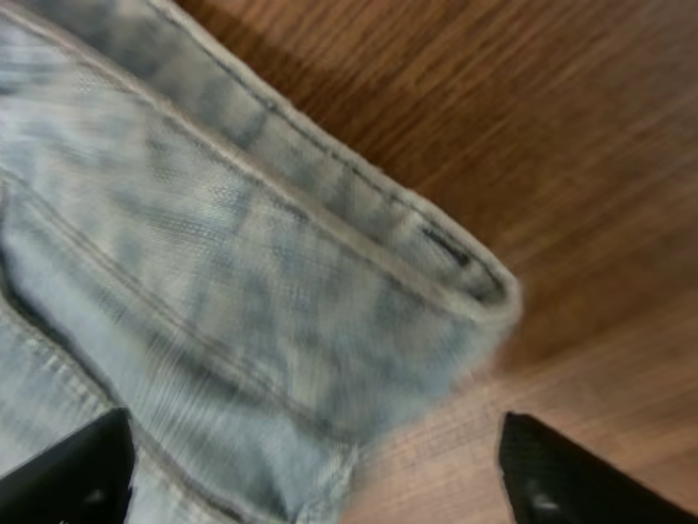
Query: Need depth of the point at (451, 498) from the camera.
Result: 12.5 centimeters.
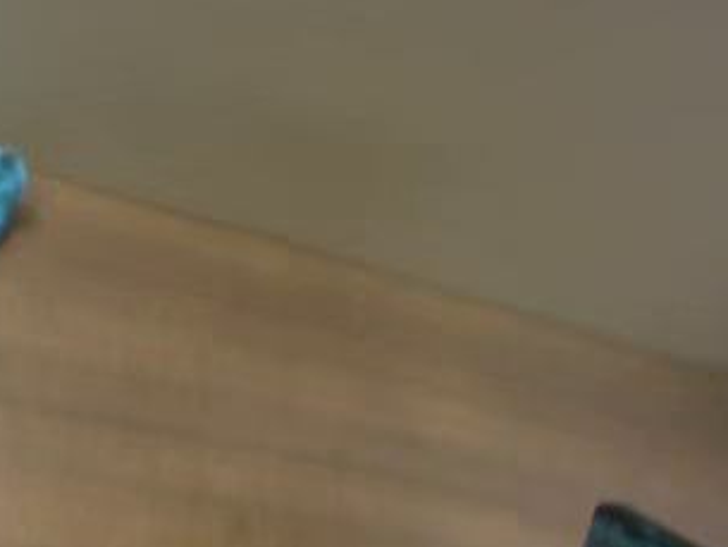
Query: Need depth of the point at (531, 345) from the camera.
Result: 69.9 centimeters.
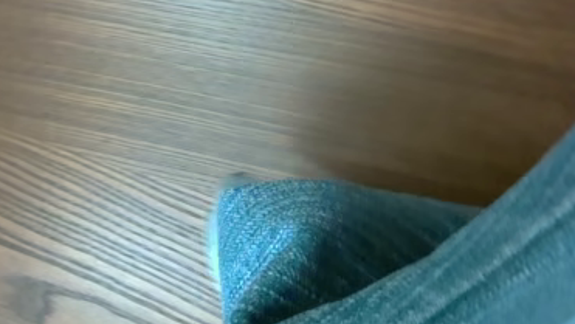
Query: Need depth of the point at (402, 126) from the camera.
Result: 27.6 centimeters.
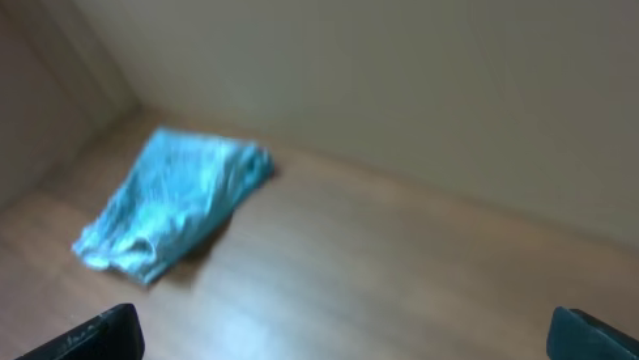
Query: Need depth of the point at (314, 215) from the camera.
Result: 64.3 centimeters.
